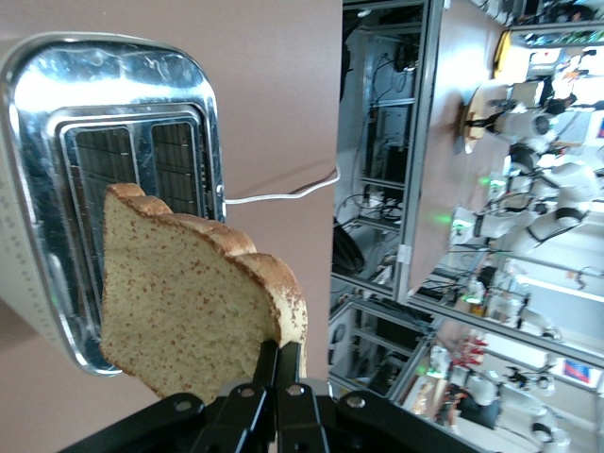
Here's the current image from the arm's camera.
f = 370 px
How big is the depth gap between the spot at pixel (263, 61) and the toaster at (113, 84)? Reply in plain English.
My estimate is 345 millimeters.
Find which of the spot at pixel (111, 213) and the spot at pixel (208, 200) lies farther from the camera. Reply in plain English.
The spot at pixel (208, 200) is the more distant one.
Quick one: depth of the spot at pixel (472, 206)? Reply in plain English.
The spot at pixel (472, 206) sits about 2228 millimeters away.
How far back from the lens is the spot at pixel (125, 297)? Reply in plain English.
Around 199 millimeters.
Which is the closer of the two, the spot at pixel (55, 250) or the spot at pixel (255, 207)? Reply in plain English.
The spot at pixel (55, 250) is closest.
Measure the spot at pixel (125, 297) to the toaster at (113, 84), straight line. Reply in plain English.
roughly 136 millimeters
